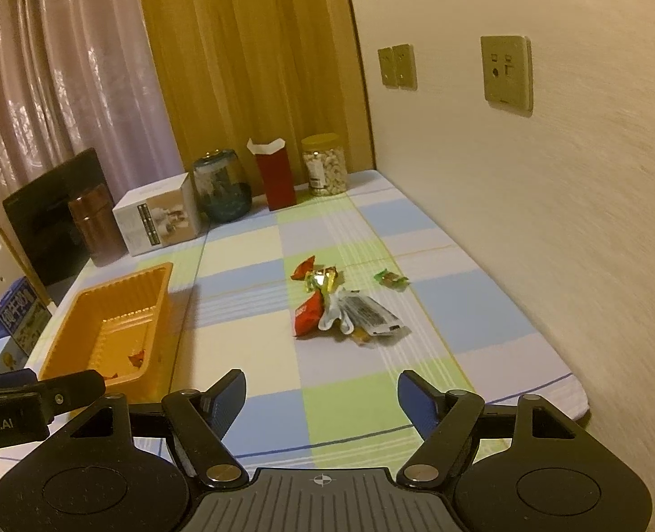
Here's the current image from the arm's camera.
How far is point [497, 52] from me, looking through this camera?
Answer:
~29.3 cm.
How far is point [40, 200] from me, looking through this camera?
Answer:
~79.1 cm.
How far is point [437, 242] from me, looking through this camera?
Answer:
~56.4 cm.
How far is point [242, 10] from me, looking through this camera?
Answer:
~63.6 cm.
How far is point [113, 137] from me, looking through this camera?
Answer:
~141.2 cm.
